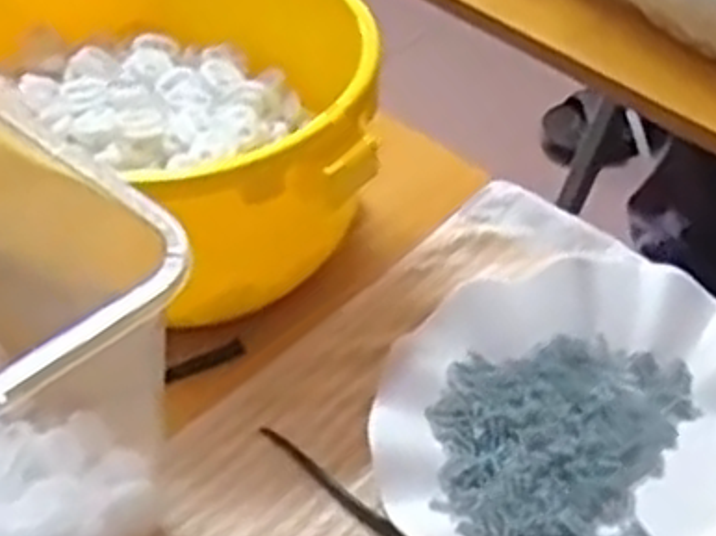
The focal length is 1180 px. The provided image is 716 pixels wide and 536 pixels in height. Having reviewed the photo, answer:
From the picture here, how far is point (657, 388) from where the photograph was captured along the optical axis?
0.490m

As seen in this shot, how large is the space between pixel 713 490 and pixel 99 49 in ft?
1.189

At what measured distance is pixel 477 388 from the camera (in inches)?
18.84

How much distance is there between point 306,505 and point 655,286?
7.10 inches

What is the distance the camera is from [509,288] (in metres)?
0.512

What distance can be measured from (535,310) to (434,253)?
0.074 meters

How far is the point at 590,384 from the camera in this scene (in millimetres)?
489

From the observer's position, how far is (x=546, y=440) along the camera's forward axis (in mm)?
461

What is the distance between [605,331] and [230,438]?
0.544 feet

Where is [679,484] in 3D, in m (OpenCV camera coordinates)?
(0.128, 0.087, 0.457)

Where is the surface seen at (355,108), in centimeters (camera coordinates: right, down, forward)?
(0.0, -6.5, 48.9)

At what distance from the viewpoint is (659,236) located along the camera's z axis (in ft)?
3.730

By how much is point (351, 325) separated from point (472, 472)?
4.43 inches

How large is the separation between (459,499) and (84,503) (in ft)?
0.438

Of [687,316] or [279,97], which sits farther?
[279,97]

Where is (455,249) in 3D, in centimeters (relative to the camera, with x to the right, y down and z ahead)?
(4.7, -0.9, 56.5)

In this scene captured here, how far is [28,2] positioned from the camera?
61.9 cm

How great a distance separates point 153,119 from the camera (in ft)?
1.802

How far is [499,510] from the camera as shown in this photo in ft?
1.423
